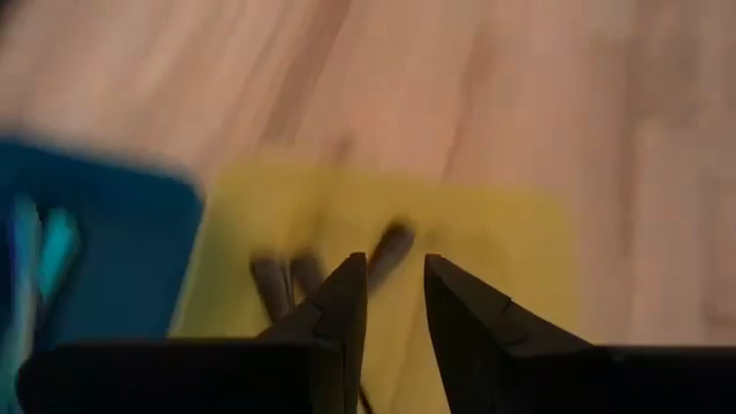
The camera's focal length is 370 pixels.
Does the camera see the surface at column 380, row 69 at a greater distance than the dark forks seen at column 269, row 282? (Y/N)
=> Y.
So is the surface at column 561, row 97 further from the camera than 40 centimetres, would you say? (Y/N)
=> N.
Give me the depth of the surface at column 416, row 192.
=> I'd say 0.260 metres.
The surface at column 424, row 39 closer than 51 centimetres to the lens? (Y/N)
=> Y.
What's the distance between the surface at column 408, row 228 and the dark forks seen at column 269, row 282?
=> Somewhere around 0.096 metres.
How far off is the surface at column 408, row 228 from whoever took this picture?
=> 0.251 metres or so.
